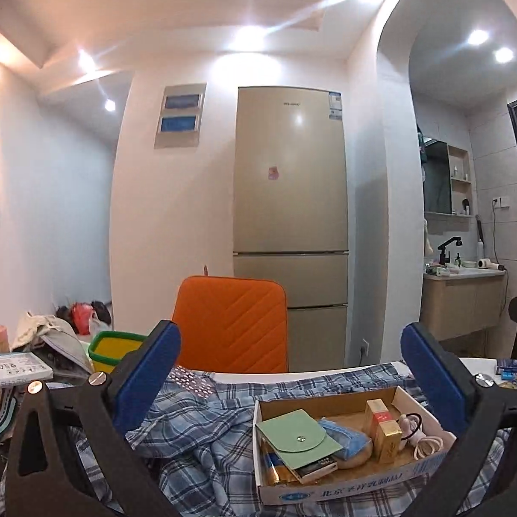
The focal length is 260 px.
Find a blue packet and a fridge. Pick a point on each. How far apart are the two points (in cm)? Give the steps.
Blue packet: at (353, 440), depth ≈ 24.2 cm
Fridge: at (291, 172), depth ≈ 114.1 cm
Gap in the image plane ≈ 56.3 cm
Depth gap = 114.1 - 24.2 = 89.9 cm
Straight-line distance = sqrt(gap in the image plane^2 + depth gap^2) = sqrt(56.3^2 + 89.9^2) = 106.1 cm
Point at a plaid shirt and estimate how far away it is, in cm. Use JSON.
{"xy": [198, 440], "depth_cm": 25.0}
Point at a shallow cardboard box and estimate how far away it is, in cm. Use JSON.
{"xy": [345, 409], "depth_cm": 36.3}
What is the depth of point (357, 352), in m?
1.593
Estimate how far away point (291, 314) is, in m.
1.150
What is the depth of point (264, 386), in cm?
45.5
